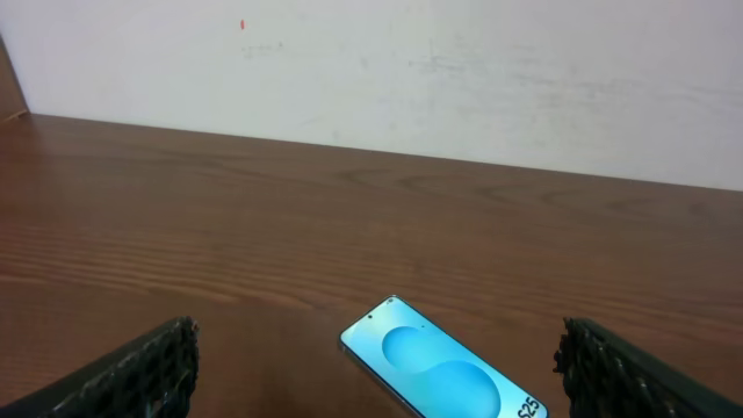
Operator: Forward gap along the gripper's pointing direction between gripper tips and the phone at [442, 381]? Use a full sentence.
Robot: Moving straight along its axis, the tool tip reaches the level of the phone at [442, 381] after 113 millimeters.
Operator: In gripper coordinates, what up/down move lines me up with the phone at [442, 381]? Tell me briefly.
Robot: You'd move 151 millimeters down.
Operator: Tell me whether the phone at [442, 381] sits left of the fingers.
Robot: no
